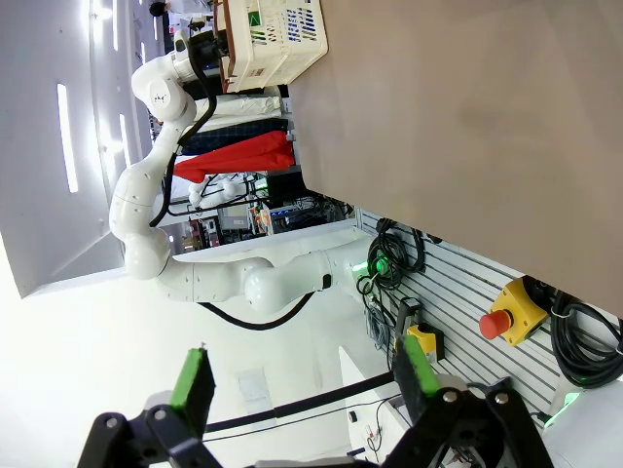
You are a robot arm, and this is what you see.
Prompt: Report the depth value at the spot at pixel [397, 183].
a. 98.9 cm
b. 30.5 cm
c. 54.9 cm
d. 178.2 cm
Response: c. 54.9 cm

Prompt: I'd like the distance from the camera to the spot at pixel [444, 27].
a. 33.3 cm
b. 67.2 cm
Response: a. 33.3 cm

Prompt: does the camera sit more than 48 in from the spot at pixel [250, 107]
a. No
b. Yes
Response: b. Yes

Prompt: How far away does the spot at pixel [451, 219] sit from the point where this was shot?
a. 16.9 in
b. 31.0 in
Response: a. 16.9 in

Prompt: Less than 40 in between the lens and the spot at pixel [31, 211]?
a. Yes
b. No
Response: b. No

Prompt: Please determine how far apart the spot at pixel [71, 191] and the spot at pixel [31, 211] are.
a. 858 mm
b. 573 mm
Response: a. 858 mm

